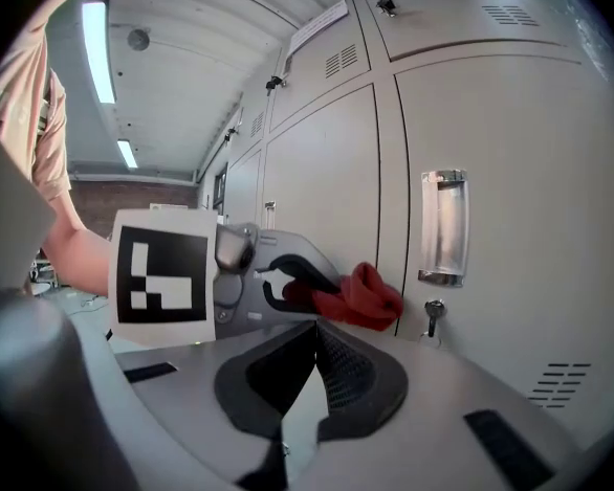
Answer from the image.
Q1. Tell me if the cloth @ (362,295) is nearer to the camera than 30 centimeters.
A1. yes

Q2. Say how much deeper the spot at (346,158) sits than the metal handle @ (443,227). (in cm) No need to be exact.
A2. Close to 7 centimeters.

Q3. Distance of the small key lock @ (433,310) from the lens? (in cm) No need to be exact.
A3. About 11 centimeters.

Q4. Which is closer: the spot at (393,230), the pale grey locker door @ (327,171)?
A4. The spot at (393,230) is closer to the camera.

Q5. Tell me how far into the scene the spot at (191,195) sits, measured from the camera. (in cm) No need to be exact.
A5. The camera is 358 centimeters from the spot at (191,195).

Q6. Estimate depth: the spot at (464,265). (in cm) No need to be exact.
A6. Looks like 10 centimeters.

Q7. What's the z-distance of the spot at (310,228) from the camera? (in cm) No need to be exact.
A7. Close to 24 centimeters.

